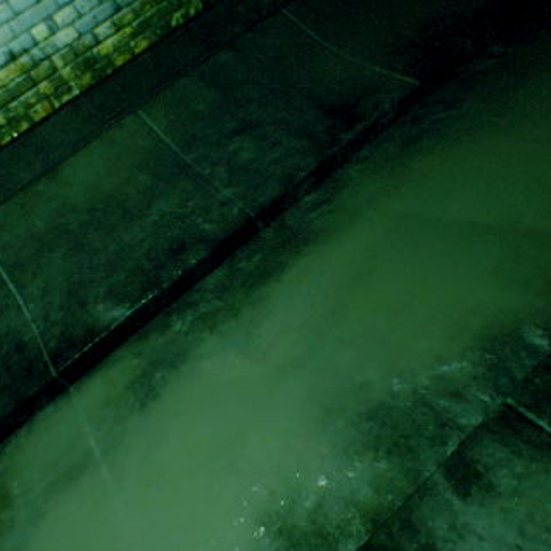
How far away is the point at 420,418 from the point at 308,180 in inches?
61.0

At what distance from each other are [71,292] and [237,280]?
97cm

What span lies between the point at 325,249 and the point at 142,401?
3.63ft

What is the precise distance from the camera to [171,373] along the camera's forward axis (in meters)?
2.61

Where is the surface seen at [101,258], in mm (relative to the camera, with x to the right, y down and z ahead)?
(-986, -109, 3218)

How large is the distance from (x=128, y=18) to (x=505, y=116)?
8.03 ft

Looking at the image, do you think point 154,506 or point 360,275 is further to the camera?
point 360,275

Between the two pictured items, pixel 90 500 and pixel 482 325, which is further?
pixel 90 500

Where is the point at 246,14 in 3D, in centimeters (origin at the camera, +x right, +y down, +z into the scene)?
(-20, -185, 384)

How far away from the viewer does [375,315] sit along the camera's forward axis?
7.59ft

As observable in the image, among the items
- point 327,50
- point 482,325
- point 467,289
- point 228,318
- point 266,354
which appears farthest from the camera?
point 327,50

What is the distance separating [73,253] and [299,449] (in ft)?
6.40

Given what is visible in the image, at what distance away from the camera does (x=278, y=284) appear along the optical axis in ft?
8.85

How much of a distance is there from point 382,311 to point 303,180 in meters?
1.03

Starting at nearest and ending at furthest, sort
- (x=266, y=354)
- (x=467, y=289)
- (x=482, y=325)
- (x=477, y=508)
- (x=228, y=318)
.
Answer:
(x=477, y=508)
(x=482, y=325)
(x=467, y=289)
(x=266, y=354)
(x=228, y=318)

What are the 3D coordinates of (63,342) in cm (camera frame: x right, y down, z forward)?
(-107, 33, 290)

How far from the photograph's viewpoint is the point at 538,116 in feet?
8.81

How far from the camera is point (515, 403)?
1687 mm

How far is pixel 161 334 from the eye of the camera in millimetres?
2827

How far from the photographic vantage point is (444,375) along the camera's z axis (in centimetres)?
199

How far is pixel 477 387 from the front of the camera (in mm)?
1909

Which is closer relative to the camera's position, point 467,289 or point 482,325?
point 482,325

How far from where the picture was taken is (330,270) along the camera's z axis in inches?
103
